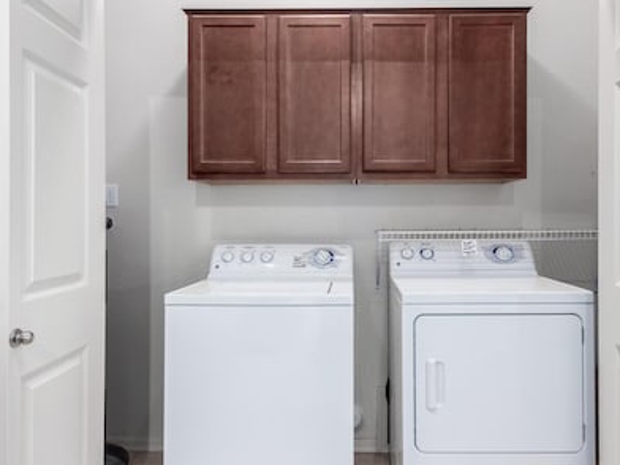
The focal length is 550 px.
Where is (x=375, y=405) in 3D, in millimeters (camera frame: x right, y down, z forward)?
(343, 890, 2837)

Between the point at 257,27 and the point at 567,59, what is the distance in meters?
1.58

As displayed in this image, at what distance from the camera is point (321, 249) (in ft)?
8.49

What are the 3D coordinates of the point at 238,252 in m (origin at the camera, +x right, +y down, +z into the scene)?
(-0.33, 0.09, 2.62)

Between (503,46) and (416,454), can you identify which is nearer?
(416,454)

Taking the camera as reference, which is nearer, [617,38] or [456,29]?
[617,38]

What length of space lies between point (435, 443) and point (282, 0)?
86.7 inches

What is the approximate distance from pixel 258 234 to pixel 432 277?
2.99 ft

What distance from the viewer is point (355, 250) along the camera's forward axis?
110 inches

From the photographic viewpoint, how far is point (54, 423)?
144 cm

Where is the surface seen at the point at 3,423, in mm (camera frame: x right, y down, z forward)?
(-645, 403, 1228)

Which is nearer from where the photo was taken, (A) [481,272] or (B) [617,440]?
(B) [617,440]

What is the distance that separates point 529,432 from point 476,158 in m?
1.19

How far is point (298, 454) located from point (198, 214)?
1.39 meters

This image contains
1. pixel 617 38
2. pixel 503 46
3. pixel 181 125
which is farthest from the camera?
pixel 181 125

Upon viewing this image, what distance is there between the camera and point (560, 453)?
1.84 meters

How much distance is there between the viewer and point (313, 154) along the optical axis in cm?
251

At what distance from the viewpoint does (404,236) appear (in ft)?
9.00

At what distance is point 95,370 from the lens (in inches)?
66.4

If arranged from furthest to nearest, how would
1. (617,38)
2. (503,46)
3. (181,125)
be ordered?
(181,125) → (503,46) → (617,38)

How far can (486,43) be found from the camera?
2420 millimetres

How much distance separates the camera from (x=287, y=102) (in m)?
2.49

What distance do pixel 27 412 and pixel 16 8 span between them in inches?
35.5
